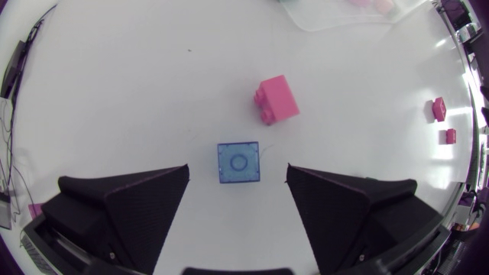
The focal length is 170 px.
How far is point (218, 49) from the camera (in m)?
0.157
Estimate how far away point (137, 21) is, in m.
0.164
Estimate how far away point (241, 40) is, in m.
0.158
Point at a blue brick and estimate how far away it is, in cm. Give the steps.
Pixel: (238, 162)
Opposite edges: (217, 163), (259, 161)
Apparent size = sqrt((259 - 217)**2 + (163 - 161)**2) = 42 px
True size ~ 3.1 cm
Distance from the camera = focal length * true size / apparent size = 170 * 3.1 / 42 = 12.5 cm
